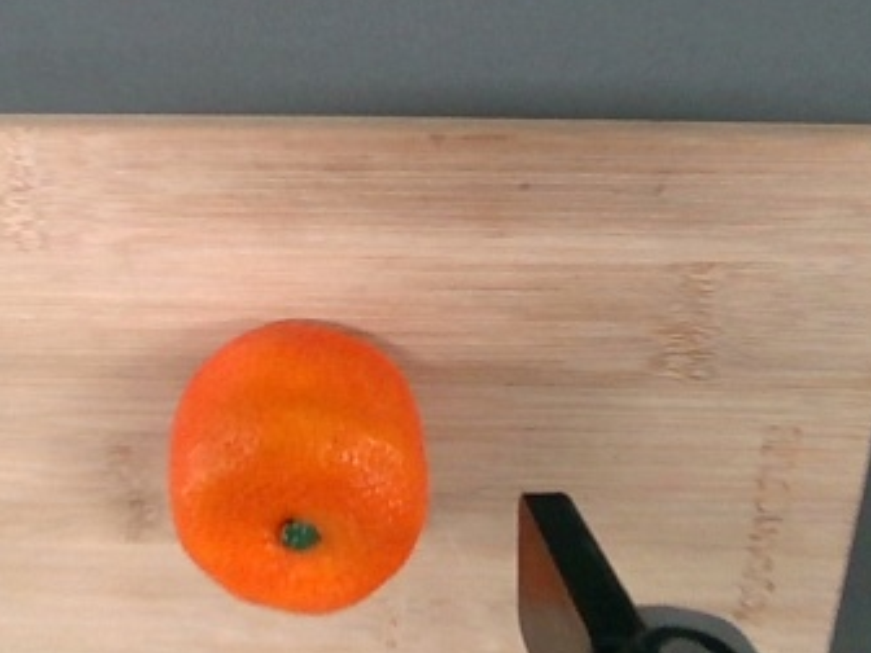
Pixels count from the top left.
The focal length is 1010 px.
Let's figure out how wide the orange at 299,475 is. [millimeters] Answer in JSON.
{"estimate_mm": 62}
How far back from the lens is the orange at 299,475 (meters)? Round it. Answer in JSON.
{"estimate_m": 0.23}
